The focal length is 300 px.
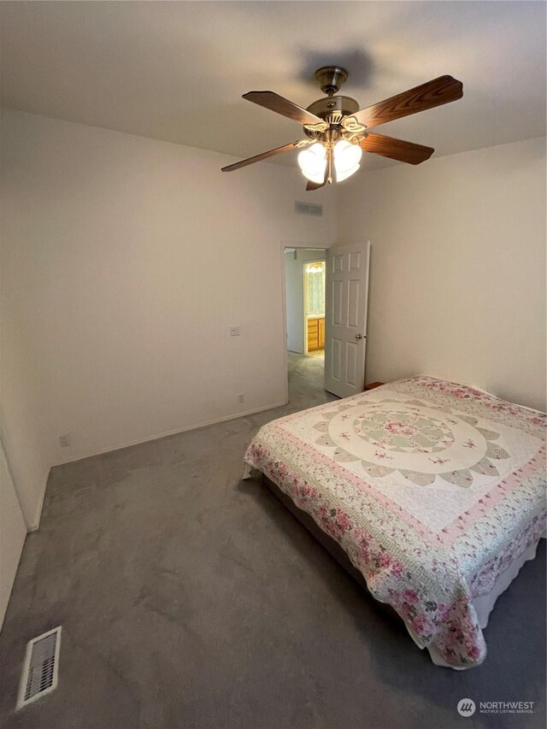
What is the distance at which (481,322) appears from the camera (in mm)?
2678

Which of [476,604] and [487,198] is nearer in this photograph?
[476,604]

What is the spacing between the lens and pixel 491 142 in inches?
92.9

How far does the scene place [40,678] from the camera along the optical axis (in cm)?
127

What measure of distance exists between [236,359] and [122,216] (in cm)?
176

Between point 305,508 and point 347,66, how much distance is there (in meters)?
2.41

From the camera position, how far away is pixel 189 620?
4.87ft

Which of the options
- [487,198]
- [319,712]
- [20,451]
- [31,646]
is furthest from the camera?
[487,198]

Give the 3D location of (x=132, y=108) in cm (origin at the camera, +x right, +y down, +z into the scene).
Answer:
(-98, -178, 208)

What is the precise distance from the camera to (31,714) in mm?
1162

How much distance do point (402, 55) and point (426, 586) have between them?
2442 mm

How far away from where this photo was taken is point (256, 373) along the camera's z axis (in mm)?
3684

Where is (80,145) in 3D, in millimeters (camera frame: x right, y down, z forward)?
(-1540, -1749, 2400)

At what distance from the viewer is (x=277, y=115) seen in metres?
2.13

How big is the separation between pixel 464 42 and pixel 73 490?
145 inches

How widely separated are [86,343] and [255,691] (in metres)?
2.64

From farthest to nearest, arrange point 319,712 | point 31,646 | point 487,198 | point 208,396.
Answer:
point 208,396
point 487,198
point 31,646
point 319,712

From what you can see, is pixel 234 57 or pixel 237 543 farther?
pixel 237 543

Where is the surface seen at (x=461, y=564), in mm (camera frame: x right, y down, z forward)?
(745, 795, 1193)

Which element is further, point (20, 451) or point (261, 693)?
point (20, 451)

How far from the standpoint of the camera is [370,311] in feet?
12.1

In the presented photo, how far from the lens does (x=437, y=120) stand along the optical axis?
2.08 m

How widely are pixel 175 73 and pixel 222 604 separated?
113 inches
